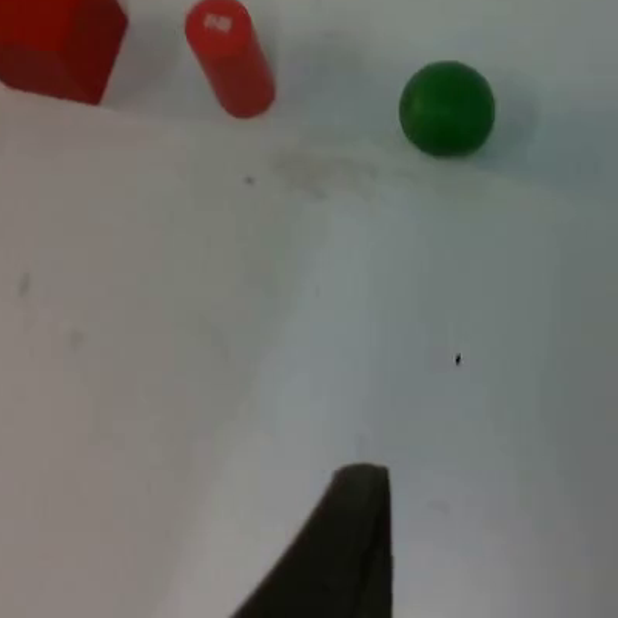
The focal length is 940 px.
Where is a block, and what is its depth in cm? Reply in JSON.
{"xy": [43, 20], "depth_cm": 42.2}
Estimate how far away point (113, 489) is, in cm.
40.6
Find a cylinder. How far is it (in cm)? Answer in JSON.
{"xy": [222, 39], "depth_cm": 40.6}
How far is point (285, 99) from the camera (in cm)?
46.4
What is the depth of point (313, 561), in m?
0.089
